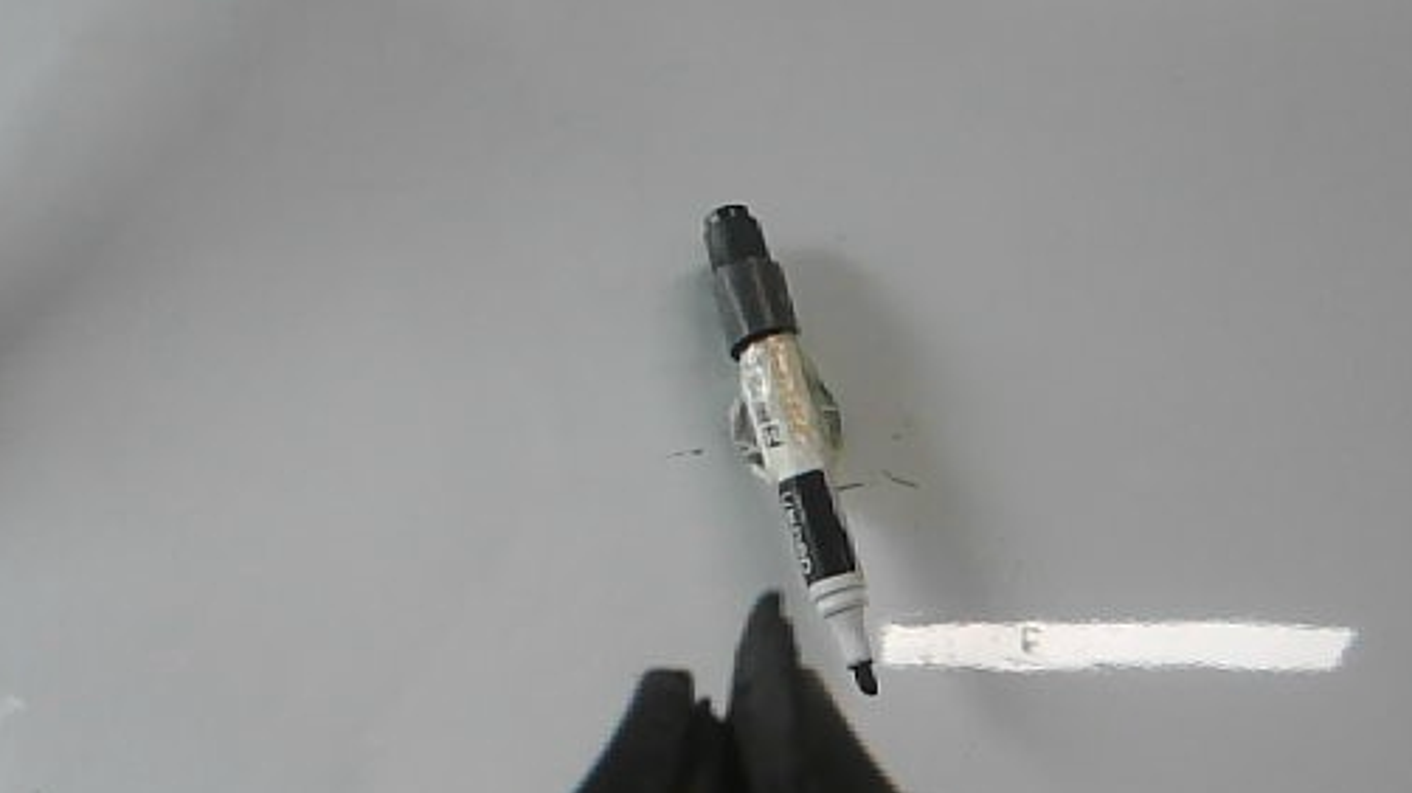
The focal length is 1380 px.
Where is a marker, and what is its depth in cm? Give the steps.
Location: (780, 389)
Endpoints: (726, 206), (872, 693)
Apparent span = √((872 − 726)² + (693 − 206)²) = 508 px
True span ≈ 13.6 cm
Depth = focal length × true span ÷ apparent span = 1380 × 13.6 ÷ 508 = 36.9 cm
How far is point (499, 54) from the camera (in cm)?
41.1
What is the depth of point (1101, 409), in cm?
38.5
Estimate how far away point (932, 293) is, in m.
0.393
